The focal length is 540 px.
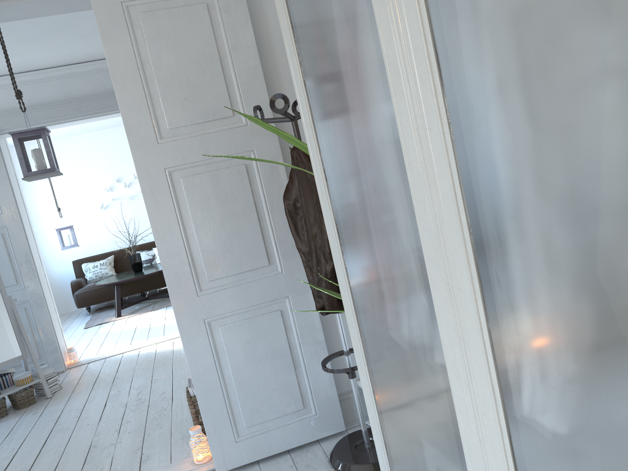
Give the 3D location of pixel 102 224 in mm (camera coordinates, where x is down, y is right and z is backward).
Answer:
(-346, -3535, -9071)

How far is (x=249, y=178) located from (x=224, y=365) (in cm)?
90

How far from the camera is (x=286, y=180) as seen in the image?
8.53 feet

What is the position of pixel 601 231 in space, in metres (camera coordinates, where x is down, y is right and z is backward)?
(-0.06, 1.31, -2.47)

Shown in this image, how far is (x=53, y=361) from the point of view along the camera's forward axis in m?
5.22

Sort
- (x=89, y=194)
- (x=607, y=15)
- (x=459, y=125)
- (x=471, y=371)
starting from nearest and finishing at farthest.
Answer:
(x=471, y=371) < (x=607, y=15) < (x=459, y=125) < (x=89, y=194)

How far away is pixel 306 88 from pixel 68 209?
21.3ft

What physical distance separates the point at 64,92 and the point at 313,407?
161 inches

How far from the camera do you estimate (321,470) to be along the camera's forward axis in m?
2.48

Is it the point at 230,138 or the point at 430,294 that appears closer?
the point at 230,138

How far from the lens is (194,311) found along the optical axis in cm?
253

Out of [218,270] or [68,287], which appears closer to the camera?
[218,270]

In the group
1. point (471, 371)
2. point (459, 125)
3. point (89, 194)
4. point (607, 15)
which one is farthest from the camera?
point (89, 194)

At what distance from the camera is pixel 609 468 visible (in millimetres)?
2270

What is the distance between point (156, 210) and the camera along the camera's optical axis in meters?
2.46

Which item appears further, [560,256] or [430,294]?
[430,294]

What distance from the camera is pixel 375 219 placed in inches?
130

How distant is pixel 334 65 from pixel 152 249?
6227mm

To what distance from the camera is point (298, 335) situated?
2.67 meters

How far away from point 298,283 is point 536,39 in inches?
64.4

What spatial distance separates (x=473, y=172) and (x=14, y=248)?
167 inches

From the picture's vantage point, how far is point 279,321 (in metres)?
2.64

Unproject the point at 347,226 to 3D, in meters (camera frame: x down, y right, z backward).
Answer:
(-0.12, 0.21, -3.49)
